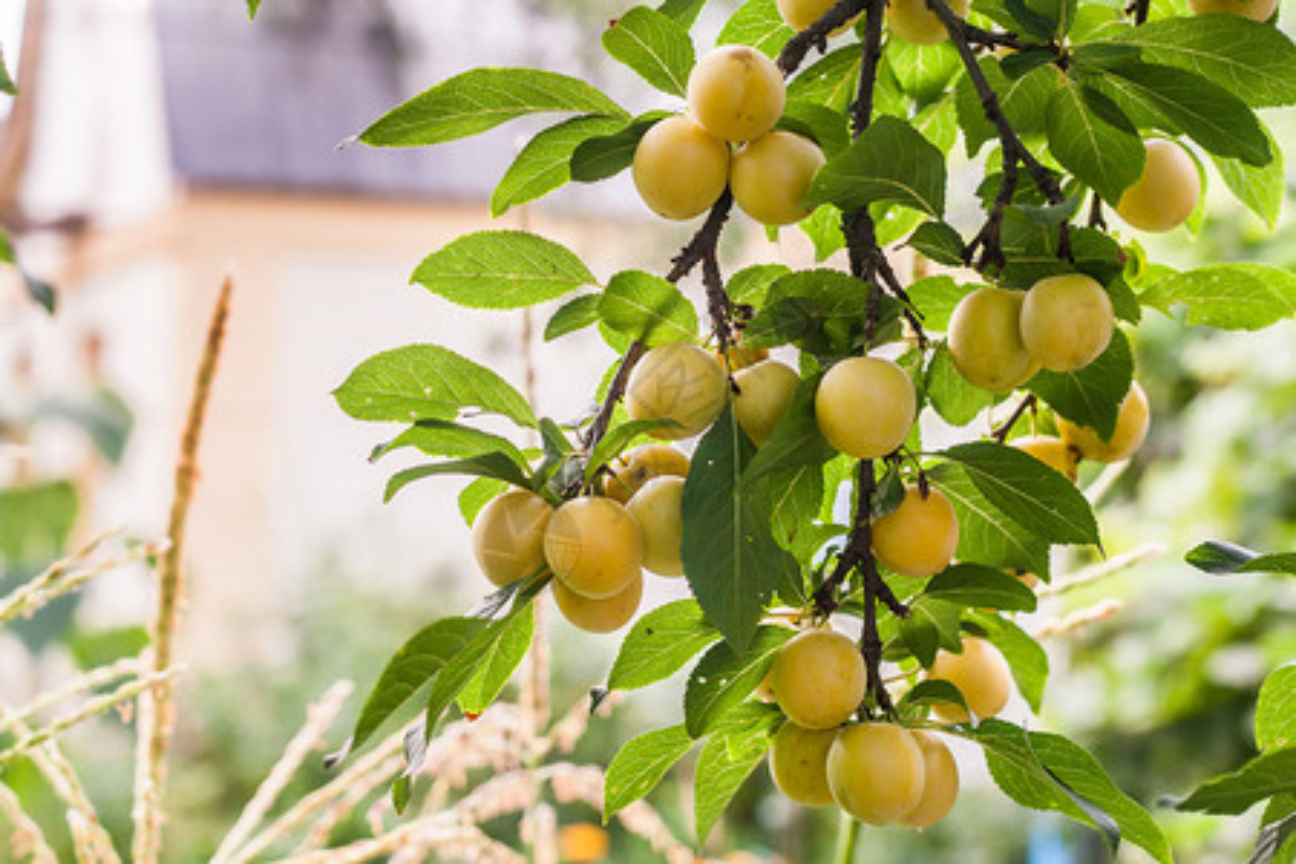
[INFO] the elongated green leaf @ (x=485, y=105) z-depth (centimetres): 64.2
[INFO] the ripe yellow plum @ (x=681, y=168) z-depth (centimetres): 60.9
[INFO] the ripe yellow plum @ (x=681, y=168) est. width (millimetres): 28
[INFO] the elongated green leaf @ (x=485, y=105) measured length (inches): 2.9
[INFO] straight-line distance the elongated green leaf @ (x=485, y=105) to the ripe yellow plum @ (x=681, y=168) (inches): 2.8
